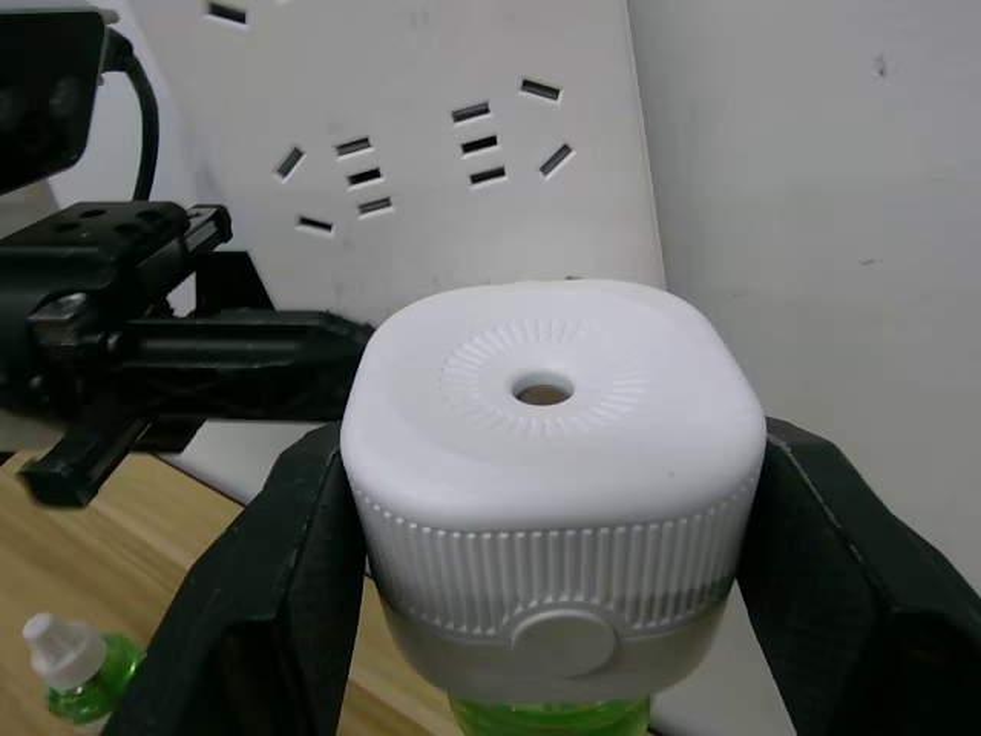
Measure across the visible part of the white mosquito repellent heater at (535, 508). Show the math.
True size: about 4.9 cm
Endpoints: (357, 508), (750, 508)
Size in pixels = 750 - 357 = 393 px
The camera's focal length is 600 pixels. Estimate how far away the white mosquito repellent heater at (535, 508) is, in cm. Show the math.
Distance from the camera = focal length * true size / size in pixels = 600 * 4.9 / 393 = 7.5 cm
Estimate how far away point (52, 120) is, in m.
0.126
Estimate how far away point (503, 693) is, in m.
0.080
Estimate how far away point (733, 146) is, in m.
0.153
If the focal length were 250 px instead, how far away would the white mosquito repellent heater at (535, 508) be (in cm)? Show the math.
Distance from the camera = focal length * true size / size in pixels = 250 * 4.9 / 393 = 3.1 cm
